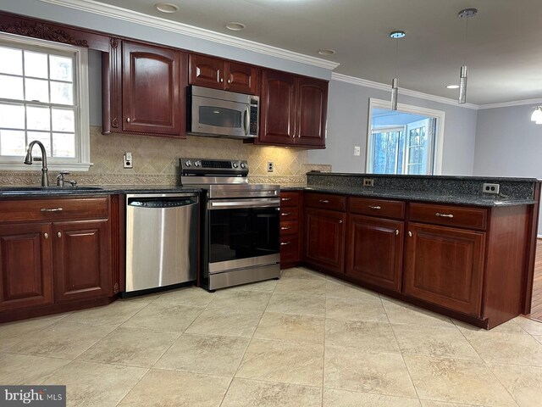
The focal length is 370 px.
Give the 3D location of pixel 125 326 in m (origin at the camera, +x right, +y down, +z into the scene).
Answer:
(-0.96, 0.81, 2.45)

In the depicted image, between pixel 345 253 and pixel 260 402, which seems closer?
pixel 260 402

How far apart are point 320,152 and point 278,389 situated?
3.39m

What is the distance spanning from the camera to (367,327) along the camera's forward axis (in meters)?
2.53

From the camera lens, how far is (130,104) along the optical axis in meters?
3.07

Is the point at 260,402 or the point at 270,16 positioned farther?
the point at 270,16

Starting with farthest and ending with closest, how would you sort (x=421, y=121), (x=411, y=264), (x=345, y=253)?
(x=421, y=121) > (x=345, y=253) > (x=411, y=264)

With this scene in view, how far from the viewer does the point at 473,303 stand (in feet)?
8.29

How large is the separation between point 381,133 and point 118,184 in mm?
6096

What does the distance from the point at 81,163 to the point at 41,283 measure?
3.48 feet

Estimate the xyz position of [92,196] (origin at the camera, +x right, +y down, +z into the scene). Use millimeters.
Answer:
(-1267, -51, 2641)

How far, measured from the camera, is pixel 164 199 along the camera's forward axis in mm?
3006

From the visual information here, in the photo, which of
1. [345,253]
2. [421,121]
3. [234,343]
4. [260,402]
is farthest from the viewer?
[421,121]

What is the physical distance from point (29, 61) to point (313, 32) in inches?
94.3

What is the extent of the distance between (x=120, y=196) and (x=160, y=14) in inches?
60.2

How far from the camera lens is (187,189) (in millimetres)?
3105

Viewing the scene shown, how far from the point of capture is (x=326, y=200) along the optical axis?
3.70m

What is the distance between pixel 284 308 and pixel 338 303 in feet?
1.51

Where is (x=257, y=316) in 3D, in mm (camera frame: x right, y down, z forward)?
(-94, 811, 2666)

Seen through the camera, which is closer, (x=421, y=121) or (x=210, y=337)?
(x=210, y=337)

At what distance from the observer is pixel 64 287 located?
2596 millimetres

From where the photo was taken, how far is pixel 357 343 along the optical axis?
2.28 meters

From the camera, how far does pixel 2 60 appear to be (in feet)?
9.32
